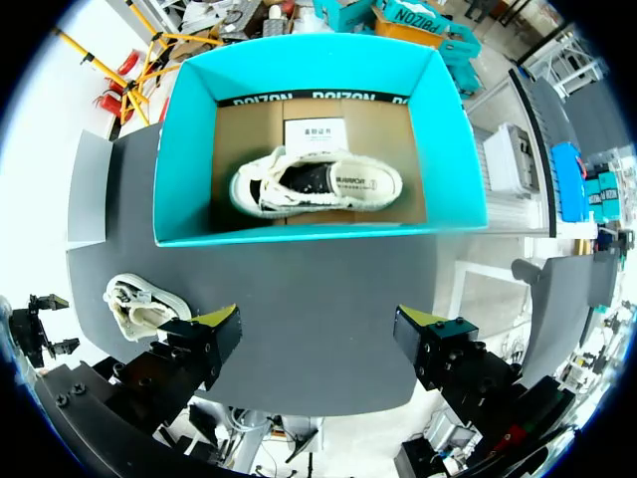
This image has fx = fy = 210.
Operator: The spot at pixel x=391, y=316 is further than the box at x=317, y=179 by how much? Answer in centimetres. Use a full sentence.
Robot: The additional distance from the camera to the spot at pixel x=391, y=316, beyond the box at x=317, y=179, is 8.2 centimetres.
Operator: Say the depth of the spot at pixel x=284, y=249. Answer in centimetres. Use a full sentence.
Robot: The picture puts the spot at pixel x=284, y=249 at a depth of 34.7 centimetres.
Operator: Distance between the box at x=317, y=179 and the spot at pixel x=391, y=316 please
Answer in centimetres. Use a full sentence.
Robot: Taking depth into account, the box at x=317, y=179 and the spot at pixel x=391, y=316 are 27.1 centimetres apart.
